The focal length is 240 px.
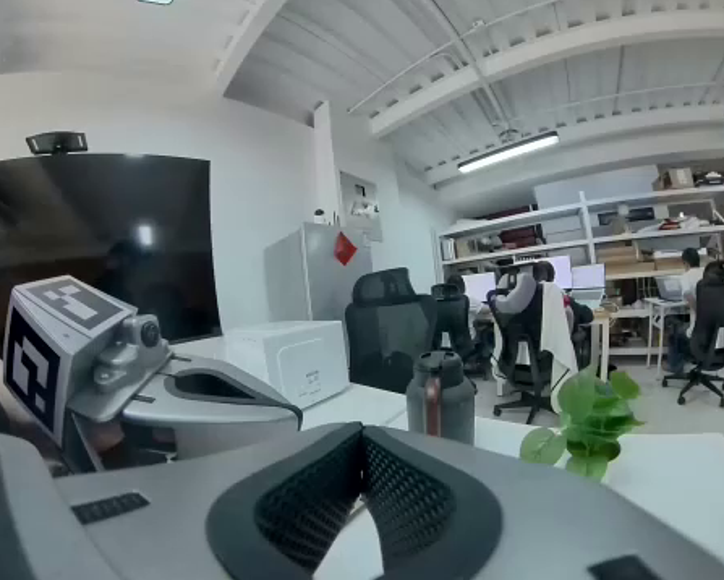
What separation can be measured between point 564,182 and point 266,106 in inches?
168.71

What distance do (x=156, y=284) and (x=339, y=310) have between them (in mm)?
899

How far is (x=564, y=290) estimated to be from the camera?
198.4 centimetres

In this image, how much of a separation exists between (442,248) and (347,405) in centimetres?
295.3

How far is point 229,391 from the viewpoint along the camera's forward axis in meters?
0.166

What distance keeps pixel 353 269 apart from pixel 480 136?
2551 mm

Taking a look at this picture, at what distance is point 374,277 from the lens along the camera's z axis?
125.7cm

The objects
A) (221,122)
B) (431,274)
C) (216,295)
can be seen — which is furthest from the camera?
(431,274)

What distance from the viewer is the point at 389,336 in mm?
1183

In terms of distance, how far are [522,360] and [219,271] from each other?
204.8 cm

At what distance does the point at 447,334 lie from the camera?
2230 mm

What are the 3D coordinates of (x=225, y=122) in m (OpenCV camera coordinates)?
(-1.014, -1.268, 1.516)

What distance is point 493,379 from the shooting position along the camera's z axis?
2246mm

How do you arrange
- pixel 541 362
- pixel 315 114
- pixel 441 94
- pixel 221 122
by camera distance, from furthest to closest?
pixel 315 114 → pixel 441 94 → pixel 221 122 → pixel 541 362

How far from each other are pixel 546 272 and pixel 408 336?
1120mm

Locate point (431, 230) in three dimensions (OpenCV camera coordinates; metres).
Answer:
(0.970, -0.836, 3.319)

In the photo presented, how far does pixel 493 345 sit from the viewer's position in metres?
2.356

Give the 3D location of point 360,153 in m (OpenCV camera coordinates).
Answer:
(-0.018, -1.302, 2.174)

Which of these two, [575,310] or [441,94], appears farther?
[441,94]

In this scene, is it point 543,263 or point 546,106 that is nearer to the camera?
point 543,263

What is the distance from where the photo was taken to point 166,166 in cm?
71.6

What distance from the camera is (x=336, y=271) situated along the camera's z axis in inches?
53.97

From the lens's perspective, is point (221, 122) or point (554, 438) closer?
point (554, 438)
